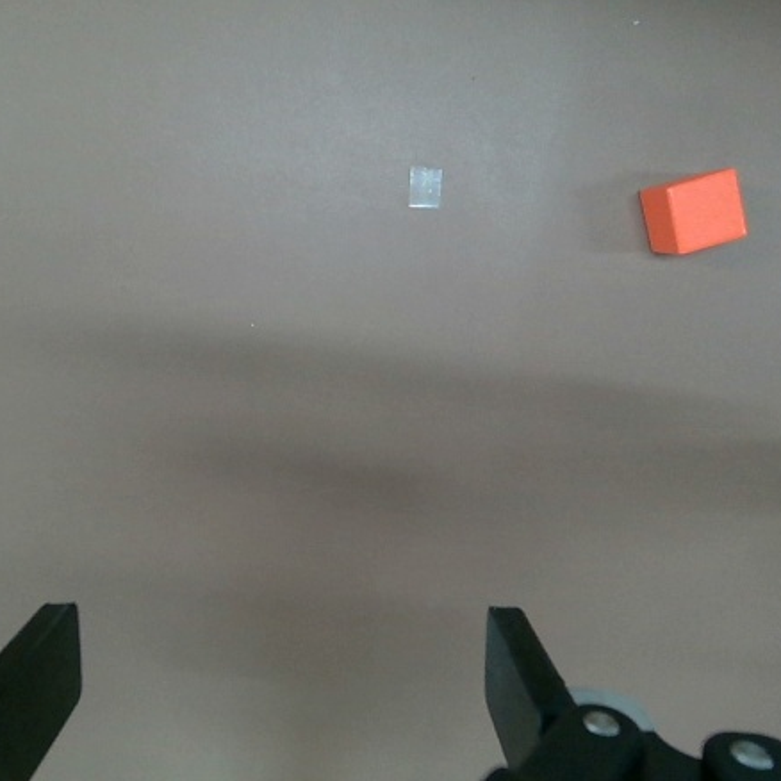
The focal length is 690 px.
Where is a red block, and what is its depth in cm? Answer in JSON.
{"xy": [692, 214], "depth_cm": 47.8}
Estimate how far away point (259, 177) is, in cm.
52.0
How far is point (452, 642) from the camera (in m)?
0.597
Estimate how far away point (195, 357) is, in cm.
55.4
